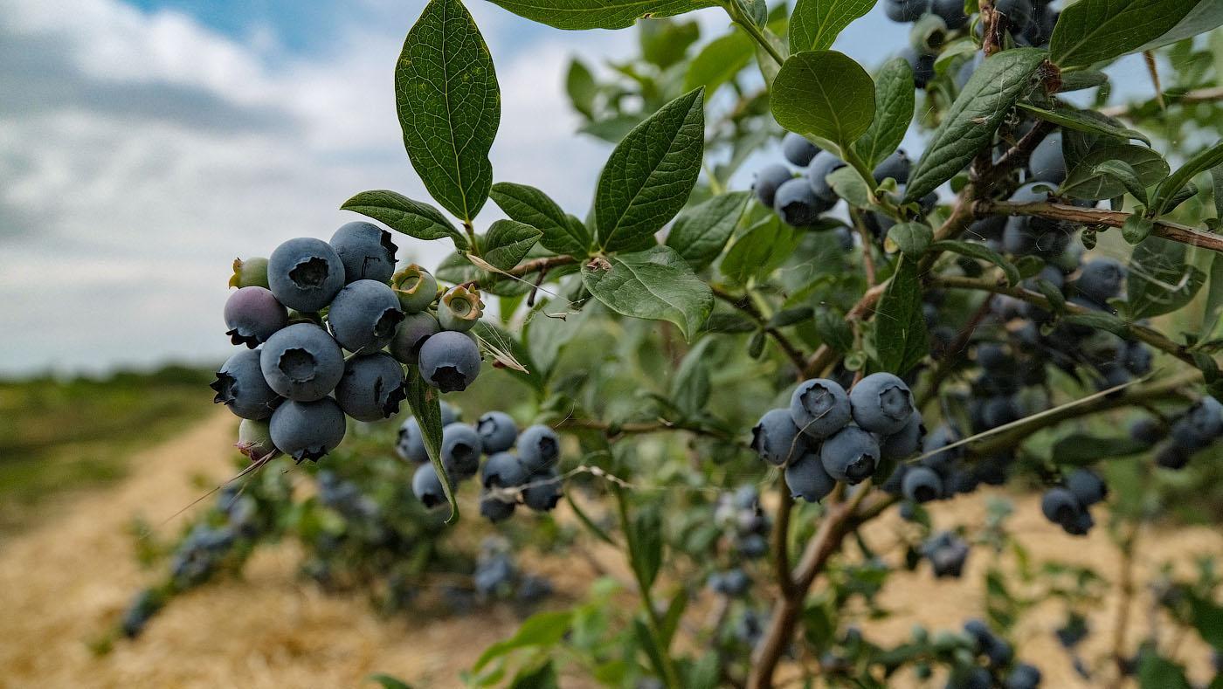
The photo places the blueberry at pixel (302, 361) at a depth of 15.1 cm.
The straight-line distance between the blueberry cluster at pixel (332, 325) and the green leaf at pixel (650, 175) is 7.9 cm.
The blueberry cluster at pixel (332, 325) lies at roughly 15.4 cm from the camera.
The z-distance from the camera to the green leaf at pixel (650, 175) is 19.1 cm.
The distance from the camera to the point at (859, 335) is 23.4 cm.
